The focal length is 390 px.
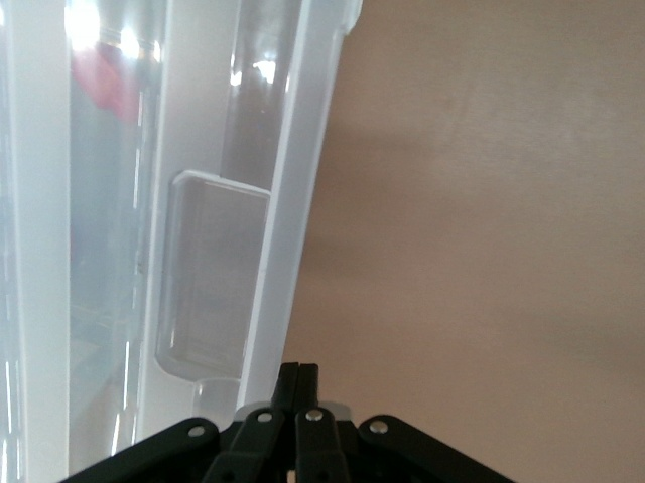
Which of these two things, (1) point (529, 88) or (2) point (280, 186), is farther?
(1) point (529, 88)

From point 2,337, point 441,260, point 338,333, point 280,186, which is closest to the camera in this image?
point 280,186

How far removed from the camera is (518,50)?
26.1cm

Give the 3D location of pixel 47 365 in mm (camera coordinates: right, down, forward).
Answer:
(-141, 62, 196)

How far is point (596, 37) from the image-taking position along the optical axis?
0.824 feet

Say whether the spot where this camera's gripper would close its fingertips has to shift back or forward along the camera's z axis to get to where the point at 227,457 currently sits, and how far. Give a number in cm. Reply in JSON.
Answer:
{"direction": "back", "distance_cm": 7.1}

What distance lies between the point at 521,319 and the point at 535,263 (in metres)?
0.05

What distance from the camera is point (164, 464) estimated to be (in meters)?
0.10

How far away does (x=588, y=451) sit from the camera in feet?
1.07

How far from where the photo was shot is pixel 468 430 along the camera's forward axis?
1.124 feet

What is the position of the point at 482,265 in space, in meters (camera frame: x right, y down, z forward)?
(0.122, 0.017, 0.303)

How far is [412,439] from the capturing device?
0.339 ft

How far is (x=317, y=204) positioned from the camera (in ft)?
1.03

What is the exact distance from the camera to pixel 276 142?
274 millimetres

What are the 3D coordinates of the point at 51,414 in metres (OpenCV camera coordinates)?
(-0.144, 0.091, 0.204)

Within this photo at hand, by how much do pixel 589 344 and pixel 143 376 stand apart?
1.084 feet

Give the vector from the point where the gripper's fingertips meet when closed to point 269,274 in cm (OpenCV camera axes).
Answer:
(-1.0, -4.8, -1.6)

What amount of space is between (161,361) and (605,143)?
334 mm

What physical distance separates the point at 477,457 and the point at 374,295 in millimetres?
180

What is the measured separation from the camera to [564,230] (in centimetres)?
28.6

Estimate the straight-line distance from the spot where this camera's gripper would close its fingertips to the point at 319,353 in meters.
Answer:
0.19

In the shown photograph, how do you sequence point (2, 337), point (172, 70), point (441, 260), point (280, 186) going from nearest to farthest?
1. point (280, 186)
2. point (2, 337)
3. point (172, 70)
4. point (441, 260)

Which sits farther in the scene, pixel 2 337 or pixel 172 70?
pixel 172 70

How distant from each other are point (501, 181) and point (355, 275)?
13.2cm

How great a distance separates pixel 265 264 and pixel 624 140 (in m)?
0.27

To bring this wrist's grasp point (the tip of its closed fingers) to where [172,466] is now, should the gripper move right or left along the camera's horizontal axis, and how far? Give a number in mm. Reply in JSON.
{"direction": "left", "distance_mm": 28}

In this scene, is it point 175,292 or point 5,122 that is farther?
point 175,292
